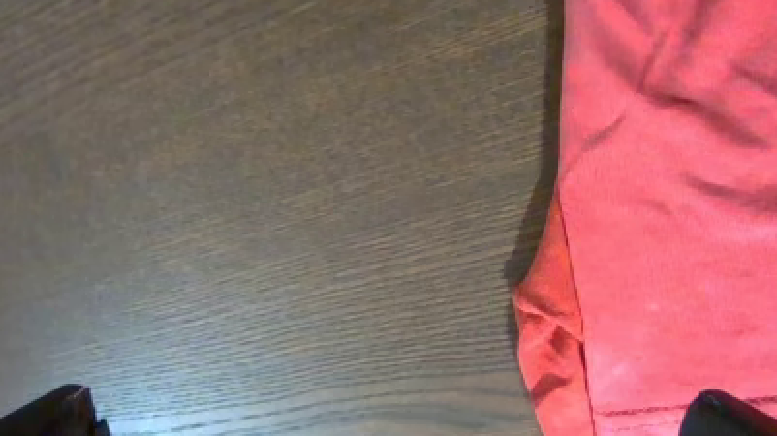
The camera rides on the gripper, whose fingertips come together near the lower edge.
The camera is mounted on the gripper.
(1) hmm, the red cloth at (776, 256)... left of my hand or right?
Solution: right
